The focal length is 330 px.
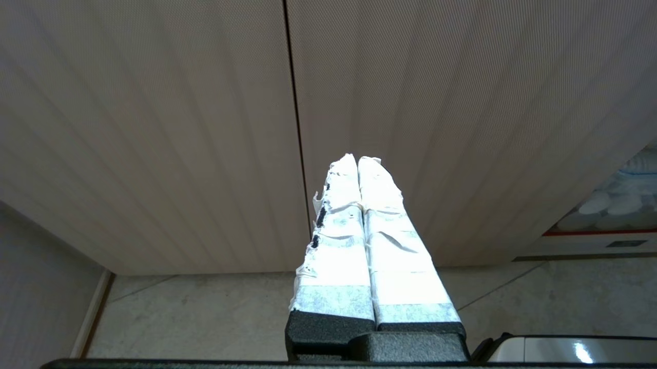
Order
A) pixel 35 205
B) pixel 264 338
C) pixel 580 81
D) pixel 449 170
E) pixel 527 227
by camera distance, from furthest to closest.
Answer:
1. pixel 264 338
2. pixel 527 227
3. pixel 35 205
4. pixel 449 170
5. pixel 580 81

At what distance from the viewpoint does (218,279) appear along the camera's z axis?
2.443 feet

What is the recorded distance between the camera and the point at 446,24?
0.257 metres

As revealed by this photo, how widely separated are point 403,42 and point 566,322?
0.722m

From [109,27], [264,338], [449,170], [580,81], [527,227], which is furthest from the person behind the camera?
[264,338]

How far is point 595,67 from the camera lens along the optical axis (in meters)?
0.297

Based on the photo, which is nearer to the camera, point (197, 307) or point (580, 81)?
point (580, 81)

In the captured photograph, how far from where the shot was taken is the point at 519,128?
0.359 meters

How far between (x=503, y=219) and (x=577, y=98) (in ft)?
0.837

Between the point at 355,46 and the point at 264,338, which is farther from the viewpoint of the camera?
the point at 264,338

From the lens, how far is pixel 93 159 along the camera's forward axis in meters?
0.384

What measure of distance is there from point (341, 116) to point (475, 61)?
129mm

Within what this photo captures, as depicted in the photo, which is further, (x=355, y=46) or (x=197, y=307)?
(x=197, y=307)

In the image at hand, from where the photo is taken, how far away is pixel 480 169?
1.378ft

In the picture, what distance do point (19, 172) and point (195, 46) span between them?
31.8cm

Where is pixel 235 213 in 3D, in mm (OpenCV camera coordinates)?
(-138, 35, 490)

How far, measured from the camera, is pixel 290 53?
27.6 cm

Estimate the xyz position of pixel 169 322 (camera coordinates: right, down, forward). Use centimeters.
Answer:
(-33.4, 27.8, 69.1)

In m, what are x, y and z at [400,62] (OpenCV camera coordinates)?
(0.060, -0.108, 0.285)

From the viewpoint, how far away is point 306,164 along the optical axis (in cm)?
39.9

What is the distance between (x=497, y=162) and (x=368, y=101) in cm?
19.7

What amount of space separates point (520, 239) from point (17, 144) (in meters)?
0.746

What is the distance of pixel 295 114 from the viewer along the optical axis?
0.330 m
